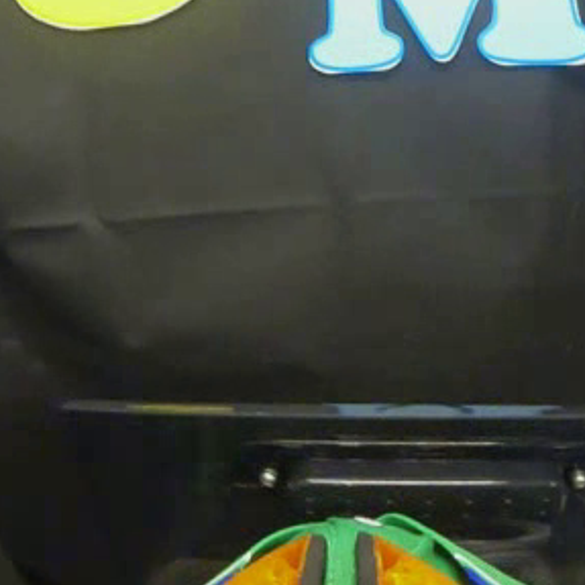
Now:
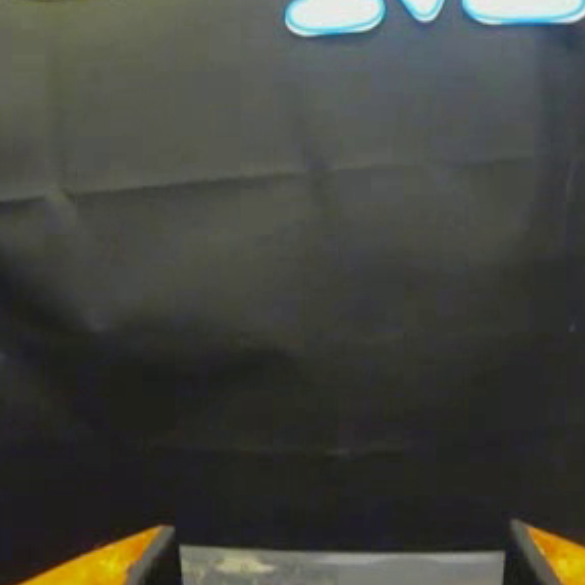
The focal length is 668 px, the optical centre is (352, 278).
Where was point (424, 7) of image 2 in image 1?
[442, 47]
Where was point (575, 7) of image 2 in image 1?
out of view
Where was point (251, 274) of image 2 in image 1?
[278, 296]
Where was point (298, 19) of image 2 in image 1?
[322, 57]
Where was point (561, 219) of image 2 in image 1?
[565, 247]
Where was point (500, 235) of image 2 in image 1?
[508, 262]
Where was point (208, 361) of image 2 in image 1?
[238, 374]
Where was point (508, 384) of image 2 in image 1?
[512, 395]
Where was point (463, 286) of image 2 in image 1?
[473, 308]
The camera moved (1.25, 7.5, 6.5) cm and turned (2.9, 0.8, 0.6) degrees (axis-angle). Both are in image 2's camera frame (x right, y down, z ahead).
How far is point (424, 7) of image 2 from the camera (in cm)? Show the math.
Same point in image 1: (442, 47)
Lens distortion: too large to triangulate
Depth ~ 70.8 cm
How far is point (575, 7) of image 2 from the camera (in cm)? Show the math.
Same point in image 1: out of view, so can't triangulate
Depth ~ 70.6 cm
